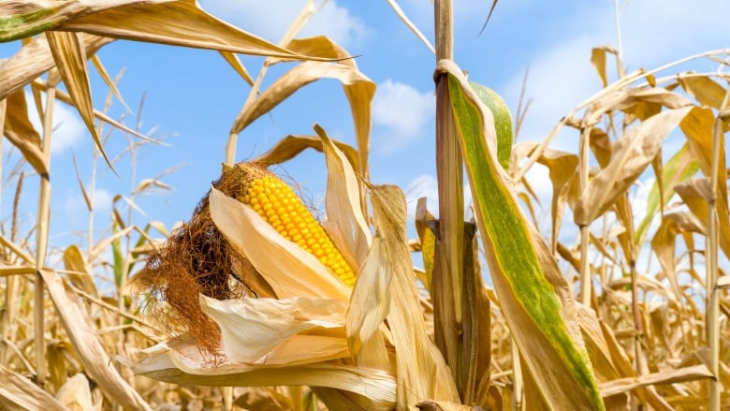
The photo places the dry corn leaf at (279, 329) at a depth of 76.1cm.
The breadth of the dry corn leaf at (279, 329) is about 5.0cm.
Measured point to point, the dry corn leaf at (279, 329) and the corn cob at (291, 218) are 13.3cm apart.
